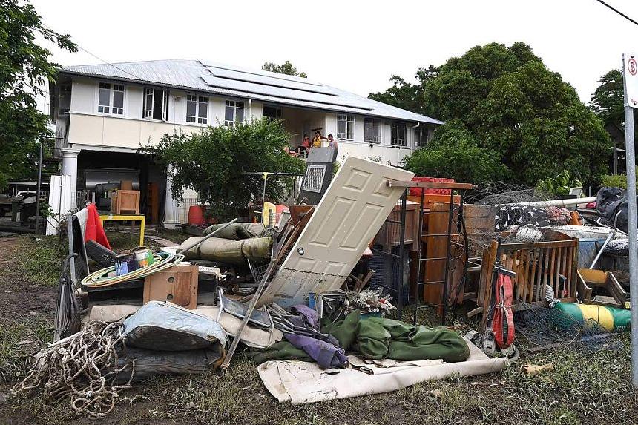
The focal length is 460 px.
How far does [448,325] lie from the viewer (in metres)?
5.63

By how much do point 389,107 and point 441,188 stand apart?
69.4ft

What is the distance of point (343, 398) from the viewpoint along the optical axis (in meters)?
3.65

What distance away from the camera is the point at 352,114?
21516mm

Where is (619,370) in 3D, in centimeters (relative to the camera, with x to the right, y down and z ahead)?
(281, 148, 432)

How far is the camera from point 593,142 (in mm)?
20688

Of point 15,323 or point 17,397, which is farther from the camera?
point 15,323

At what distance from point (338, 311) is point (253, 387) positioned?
174 cm

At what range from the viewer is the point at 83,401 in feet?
11.3

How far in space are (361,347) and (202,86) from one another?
15.9 m

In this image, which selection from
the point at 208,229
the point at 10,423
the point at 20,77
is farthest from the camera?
the point at 20,77

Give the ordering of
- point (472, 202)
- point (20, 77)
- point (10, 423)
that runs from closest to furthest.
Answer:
point (10, 423)
point (472, 202)
point (20, 77)

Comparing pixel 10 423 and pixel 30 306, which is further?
pixel 30 306

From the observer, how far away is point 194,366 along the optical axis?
3.99 meters

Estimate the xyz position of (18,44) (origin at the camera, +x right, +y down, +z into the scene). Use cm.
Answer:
(-795, -443, 1220)

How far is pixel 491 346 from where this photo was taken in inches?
181

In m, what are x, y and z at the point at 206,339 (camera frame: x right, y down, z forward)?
(-0.96, 1.08, 3.94)

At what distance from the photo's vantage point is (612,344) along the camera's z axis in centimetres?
507

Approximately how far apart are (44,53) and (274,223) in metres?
8.77

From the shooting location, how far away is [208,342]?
3984 mm

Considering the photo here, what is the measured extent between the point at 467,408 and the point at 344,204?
7.54 ft

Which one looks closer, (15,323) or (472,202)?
(15,323)

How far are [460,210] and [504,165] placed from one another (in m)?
16.5
